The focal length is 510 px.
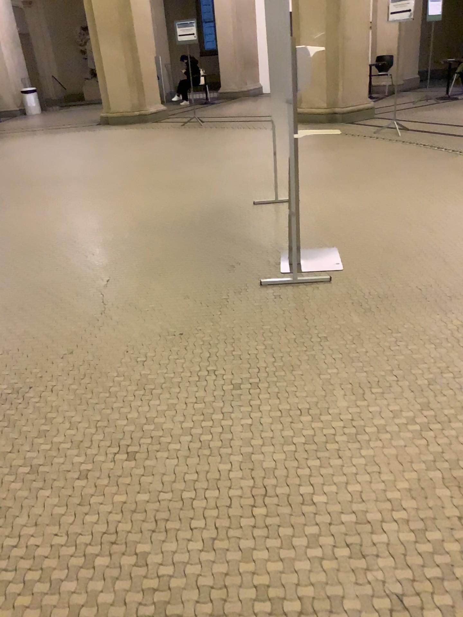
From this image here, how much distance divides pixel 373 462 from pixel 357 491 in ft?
0.49

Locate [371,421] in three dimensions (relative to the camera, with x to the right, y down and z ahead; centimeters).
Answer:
(54, 46, 197)

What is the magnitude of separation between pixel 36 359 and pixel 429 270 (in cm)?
232

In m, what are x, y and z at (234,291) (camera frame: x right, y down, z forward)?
(0.02, -0.06, 3.11)

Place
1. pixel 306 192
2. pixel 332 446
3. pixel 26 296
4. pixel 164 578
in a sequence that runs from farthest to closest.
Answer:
pixel 306 192, pixel 26 296, pixel 332 446, pixel 164 578

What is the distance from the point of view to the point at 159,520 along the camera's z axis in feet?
5.37

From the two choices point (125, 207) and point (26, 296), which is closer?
point (26, 296)

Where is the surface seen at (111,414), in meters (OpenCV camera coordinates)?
(-0.50, 0.47, 2.13)

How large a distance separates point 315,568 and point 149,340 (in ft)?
4.93

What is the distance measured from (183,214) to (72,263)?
120cm

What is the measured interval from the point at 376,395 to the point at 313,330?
0.59 metres

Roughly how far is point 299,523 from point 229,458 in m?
0.37

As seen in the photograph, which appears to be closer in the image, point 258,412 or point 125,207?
point 258,412

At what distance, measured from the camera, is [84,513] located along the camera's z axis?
169 cm

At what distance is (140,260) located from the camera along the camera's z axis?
12.2ft

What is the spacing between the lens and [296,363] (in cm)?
236

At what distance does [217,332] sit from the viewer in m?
2.68

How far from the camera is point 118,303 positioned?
10.2ft

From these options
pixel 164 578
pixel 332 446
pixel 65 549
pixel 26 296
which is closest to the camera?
pixel 164 578

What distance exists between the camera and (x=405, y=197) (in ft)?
14.7

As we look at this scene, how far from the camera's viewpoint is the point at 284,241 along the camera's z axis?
3.78 m

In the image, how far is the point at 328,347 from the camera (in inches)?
97.0

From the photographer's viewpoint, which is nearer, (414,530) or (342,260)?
(414,530)
